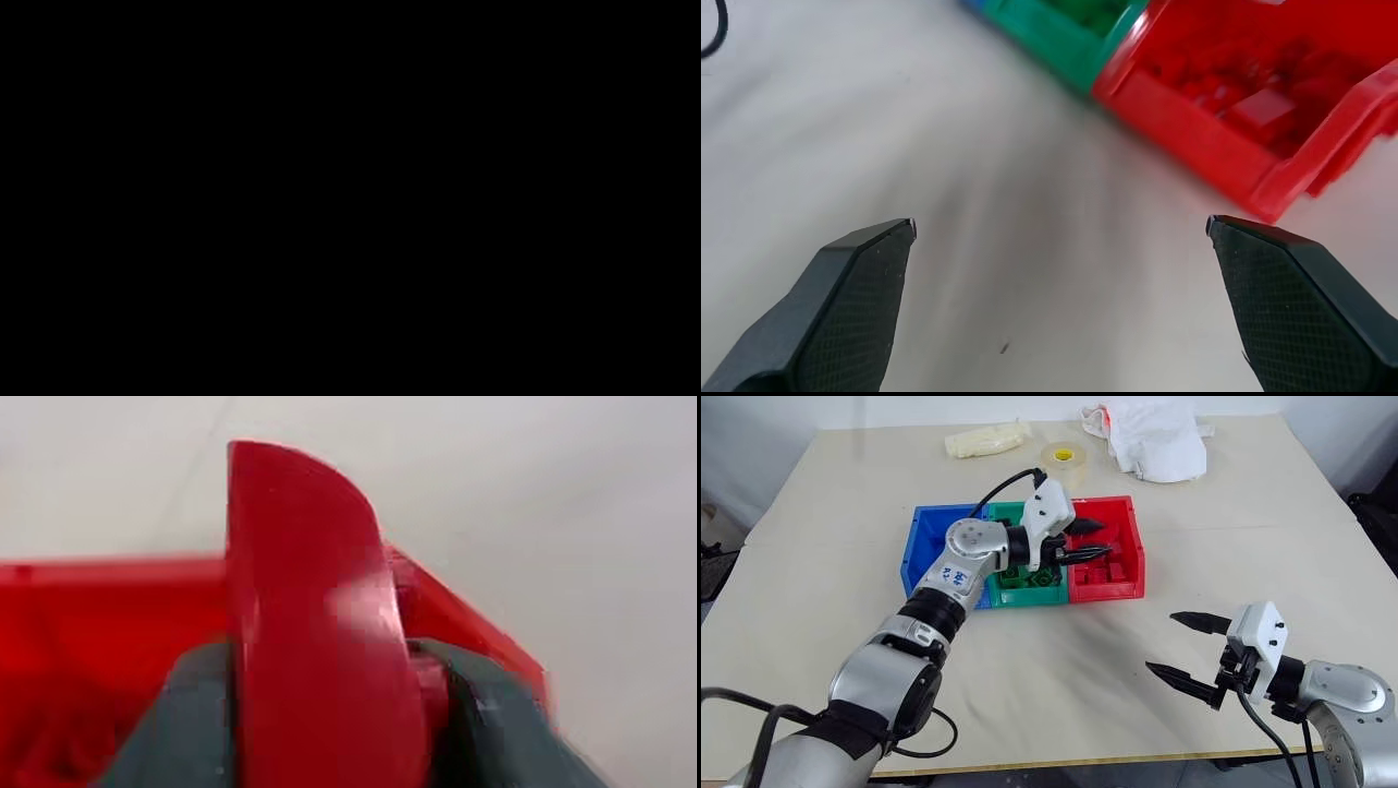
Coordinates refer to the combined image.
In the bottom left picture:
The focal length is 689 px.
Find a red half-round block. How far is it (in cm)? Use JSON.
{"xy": [306, 686], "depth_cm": 7.0}
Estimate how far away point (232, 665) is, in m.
0.080
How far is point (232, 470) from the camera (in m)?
0.098
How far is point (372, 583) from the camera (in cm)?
8.2
